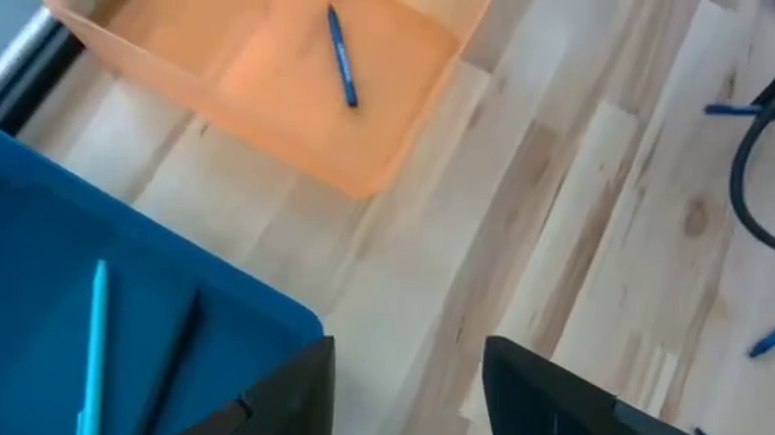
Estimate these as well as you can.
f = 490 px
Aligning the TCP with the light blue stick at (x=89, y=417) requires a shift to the left.
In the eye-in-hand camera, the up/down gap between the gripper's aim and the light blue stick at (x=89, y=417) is 0.129 m down.
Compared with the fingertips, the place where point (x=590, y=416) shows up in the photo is lower.
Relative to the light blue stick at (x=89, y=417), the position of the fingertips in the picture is higher.
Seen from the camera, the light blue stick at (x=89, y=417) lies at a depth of 0.300 m.
